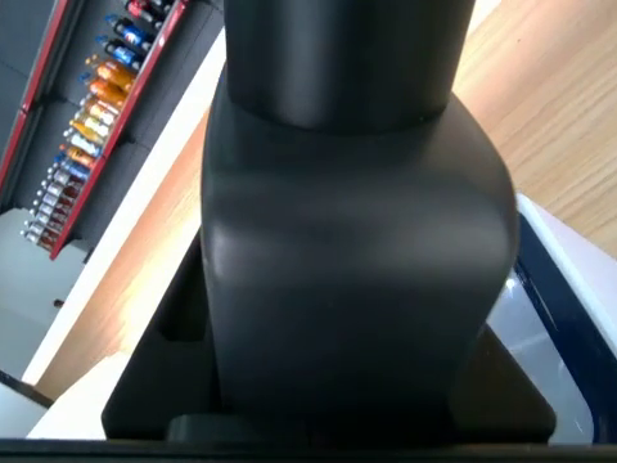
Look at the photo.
[request] Given 1 m, is point x=44, y=115 nearer the camera than that?
A) Yes
B) No
[reply] B) No
[request] Estimate how far point x=23, y=192 lies from point x=64, y=139 in the physical scene.
A) 0.46 m
B) 2.22 m
C) 0.21 m
D) 1.02 m
[reply] A) 0.46 m
[request] Find the distance between point x=149, y=36 and the camera.
A) 3.04 m
B) 0.95 m
C) 1.70 m
D) 5.43 m
[reply] C) 1.70 m
[request] Check if point x=34, y=107 is closer to camera than point x=23, y=192.
A) Yes
B) No
[reply] A) Yes
[request] what depth is point x=64, y=139 at
A) 1.21 m
B) 1.99 m
[reply] B) 1.99 m
[request] Straight-line distance, point x=34, y=107 to point x=45, y=185?
A) 0.20 m
B) 0.41 m
[reply] B) 0.41 m
